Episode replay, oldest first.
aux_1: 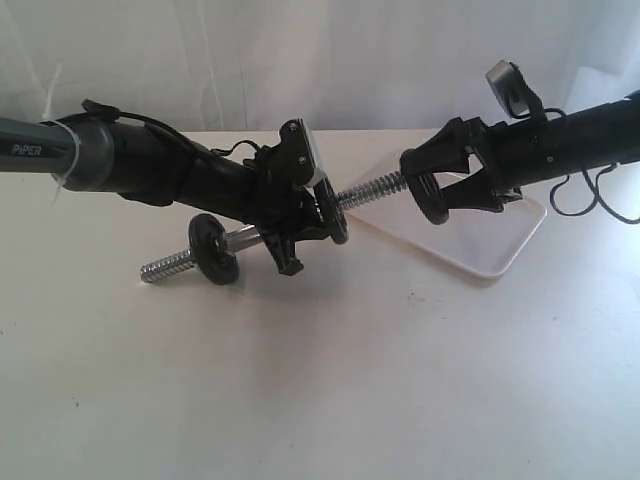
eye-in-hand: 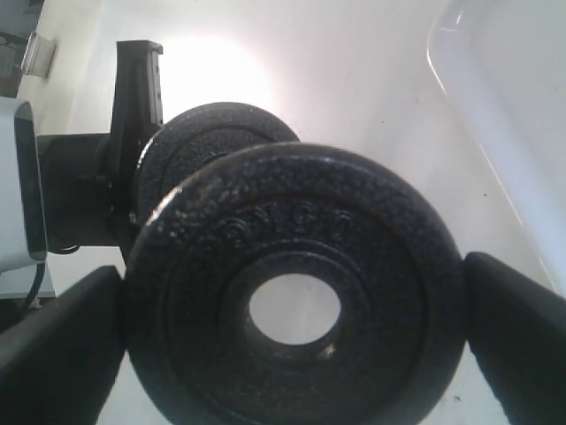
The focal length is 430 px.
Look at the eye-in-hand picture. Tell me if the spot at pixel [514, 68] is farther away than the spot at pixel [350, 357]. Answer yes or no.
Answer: Yes
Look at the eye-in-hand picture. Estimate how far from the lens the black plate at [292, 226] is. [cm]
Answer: Close to 9.5 cm.
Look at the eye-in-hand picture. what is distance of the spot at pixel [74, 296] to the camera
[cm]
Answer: Approximately 8.6 cm.
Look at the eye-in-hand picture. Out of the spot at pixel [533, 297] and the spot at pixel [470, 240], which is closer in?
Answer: The closer one is the spot at pixel [533, 297].
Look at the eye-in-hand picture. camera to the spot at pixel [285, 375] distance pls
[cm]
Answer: It's roughly 9.7 cm from the lens.
